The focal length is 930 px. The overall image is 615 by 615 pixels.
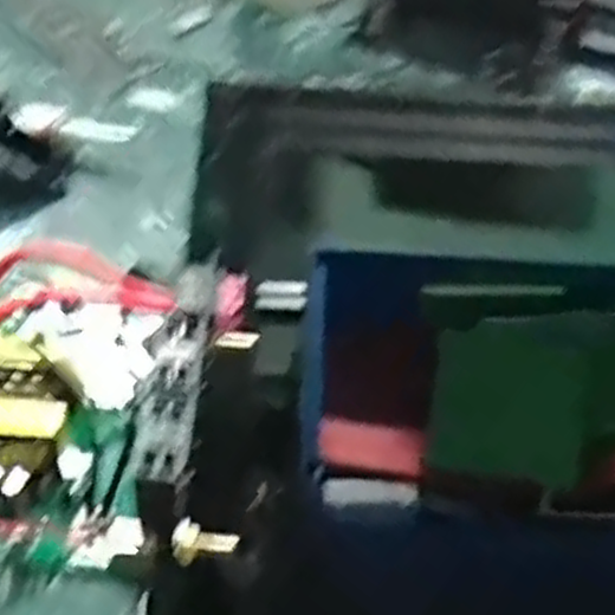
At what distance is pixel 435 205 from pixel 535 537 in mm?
627

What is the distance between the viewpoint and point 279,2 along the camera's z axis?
0.599 metres

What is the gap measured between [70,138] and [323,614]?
0.760m

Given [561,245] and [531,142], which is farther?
[561,245]

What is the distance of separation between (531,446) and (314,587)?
304 mm

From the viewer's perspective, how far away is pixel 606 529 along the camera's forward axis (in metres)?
1.022

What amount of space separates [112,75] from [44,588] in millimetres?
318

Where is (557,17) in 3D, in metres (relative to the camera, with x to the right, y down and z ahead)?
(0.141, -0.163, 0.550)

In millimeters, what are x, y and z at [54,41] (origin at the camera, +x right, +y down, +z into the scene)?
(-149, -156, 556)

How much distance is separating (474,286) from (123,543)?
0.815 meters

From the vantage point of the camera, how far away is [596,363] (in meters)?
1.123

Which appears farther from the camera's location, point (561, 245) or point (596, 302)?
point (561, 245)

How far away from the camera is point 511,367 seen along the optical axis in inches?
42.54

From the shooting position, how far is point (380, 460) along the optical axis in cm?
106.3

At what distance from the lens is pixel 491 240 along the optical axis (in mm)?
1518

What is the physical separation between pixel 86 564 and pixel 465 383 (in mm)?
745

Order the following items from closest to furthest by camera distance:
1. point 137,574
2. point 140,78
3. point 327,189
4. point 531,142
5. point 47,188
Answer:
point 137,574, point 47,188, point 140,78, point 531,142, point 327,189

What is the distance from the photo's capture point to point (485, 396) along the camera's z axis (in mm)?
1072

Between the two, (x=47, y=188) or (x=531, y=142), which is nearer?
(x=47, y=188)

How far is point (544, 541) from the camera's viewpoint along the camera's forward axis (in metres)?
1.027

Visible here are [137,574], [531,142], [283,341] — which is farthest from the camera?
[283,341]

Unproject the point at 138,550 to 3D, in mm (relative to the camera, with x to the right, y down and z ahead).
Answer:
(-69, 99, 372)

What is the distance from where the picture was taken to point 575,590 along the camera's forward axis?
1.011 m
